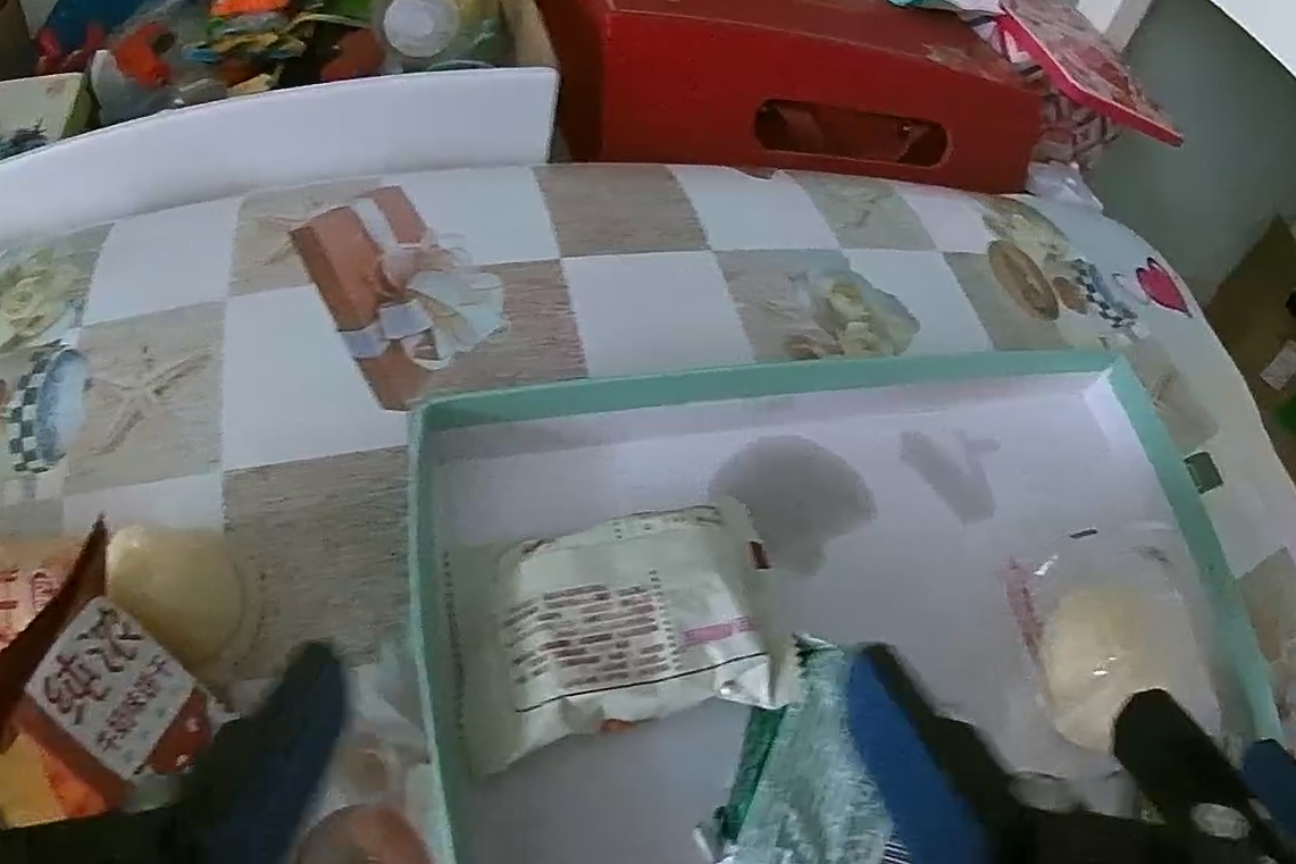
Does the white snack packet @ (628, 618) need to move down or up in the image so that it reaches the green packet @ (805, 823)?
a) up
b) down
b)

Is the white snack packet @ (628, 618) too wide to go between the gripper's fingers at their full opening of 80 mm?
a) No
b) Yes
a)

